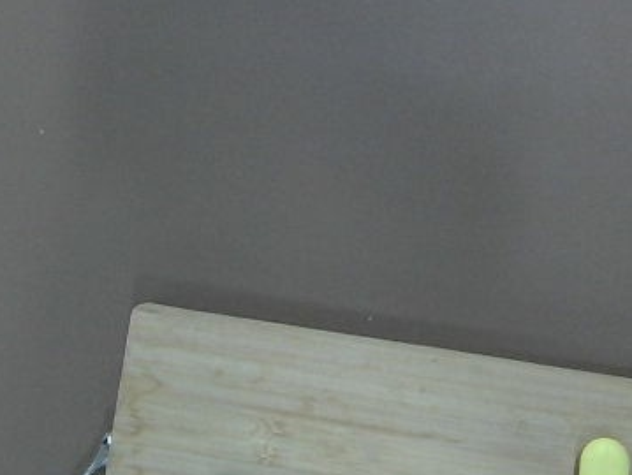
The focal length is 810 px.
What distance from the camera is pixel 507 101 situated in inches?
15.33

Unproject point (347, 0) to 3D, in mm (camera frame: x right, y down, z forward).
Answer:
(15, -116, 393)

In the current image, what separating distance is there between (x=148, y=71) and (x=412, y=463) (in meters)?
0.22

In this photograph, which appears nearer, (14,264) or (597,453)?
(597,453)

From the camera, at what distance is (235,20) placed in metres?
0.40

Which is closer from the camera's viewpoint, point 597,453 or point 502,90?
point 597,453

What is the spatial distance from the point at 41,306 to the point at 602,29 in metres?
0.30

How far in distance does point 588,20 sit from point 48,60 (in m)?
0.26

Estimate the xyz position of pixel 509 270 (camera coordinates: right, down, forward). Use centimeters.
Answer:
(9.3, 1.6, 38.9)

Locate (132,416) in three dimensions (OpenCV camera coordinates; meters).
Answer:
(-0.084, 0.082, 0.380)

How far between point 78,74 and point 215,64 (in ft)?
0.22

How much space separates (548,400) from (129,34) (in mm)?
264

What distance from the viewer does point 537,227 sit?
38.9 cm

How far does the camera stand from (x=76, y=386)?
0.40 metres

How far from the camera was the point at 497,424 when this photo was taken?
0.37 metres

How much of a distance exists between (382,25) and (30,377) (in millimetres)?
241

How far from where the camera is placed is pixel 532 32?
38.9 centimetres

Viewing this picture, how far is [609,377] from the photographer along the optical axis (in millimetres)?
372

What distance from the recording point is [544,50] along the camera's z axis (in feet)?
1.27

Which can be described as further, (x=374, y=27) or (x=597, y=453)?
(x=374, y=27)

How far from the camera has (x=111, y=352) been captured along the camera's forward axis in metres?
0.40
